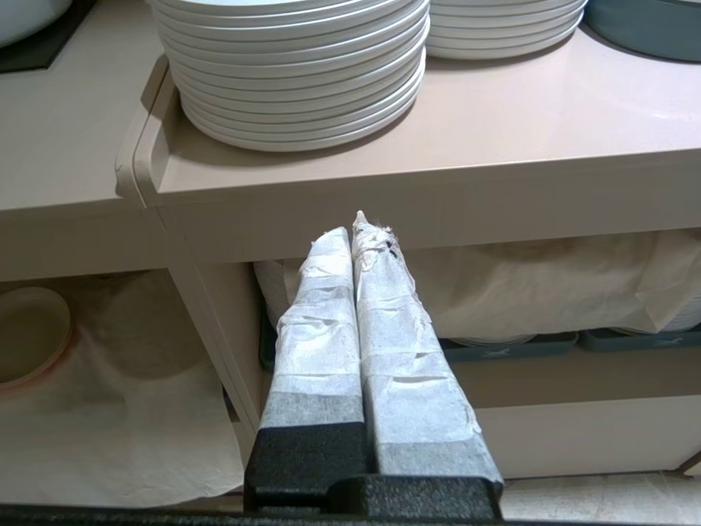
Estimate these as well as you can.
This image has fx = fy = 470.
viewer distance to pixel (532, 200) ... 0.420 meters.
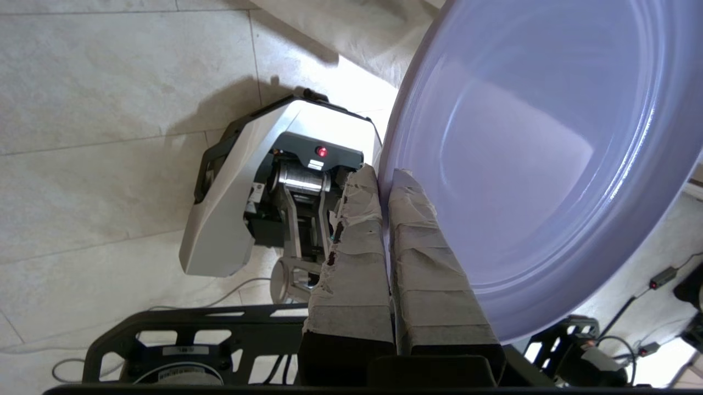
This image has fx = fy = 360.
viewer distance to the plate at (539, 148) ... 0.179 meters.
